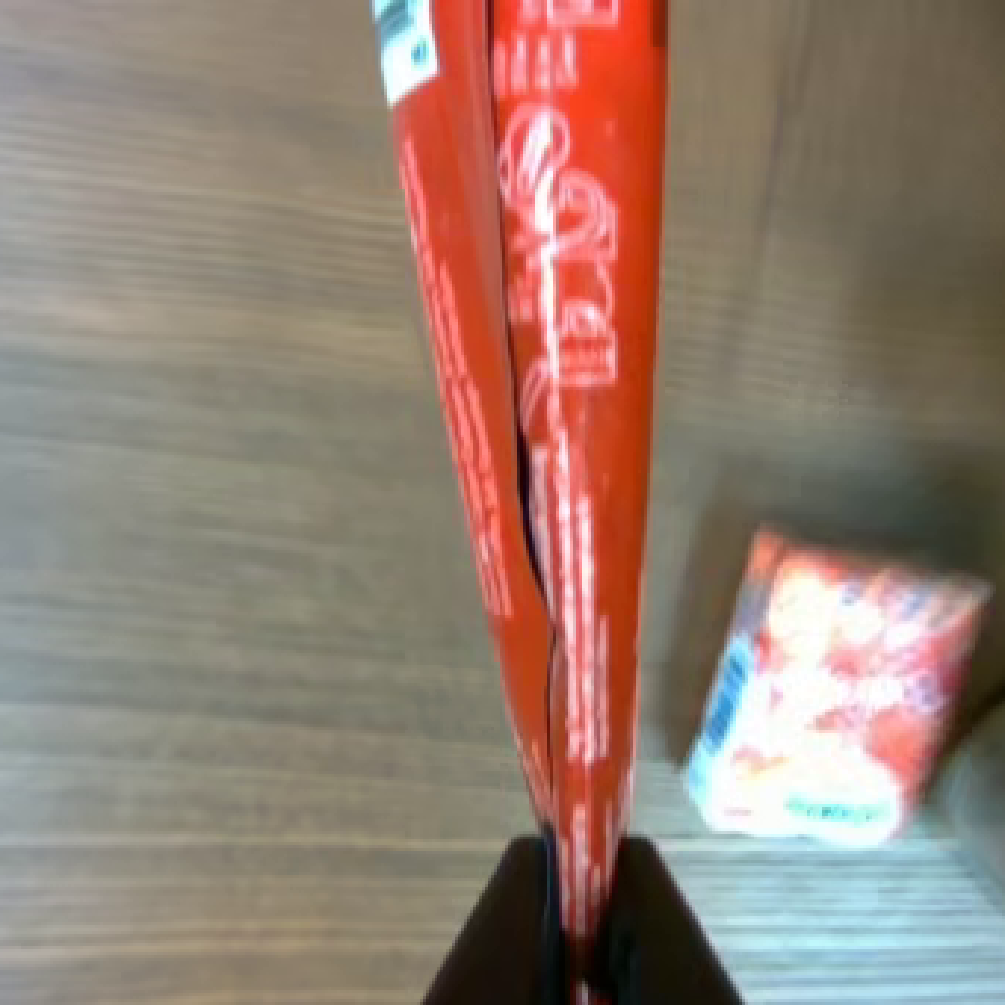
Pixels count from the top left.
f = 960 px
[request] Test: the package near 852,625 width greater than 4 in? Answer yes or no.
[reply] No.
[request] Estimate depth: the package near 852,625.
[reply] 23.3 cm.
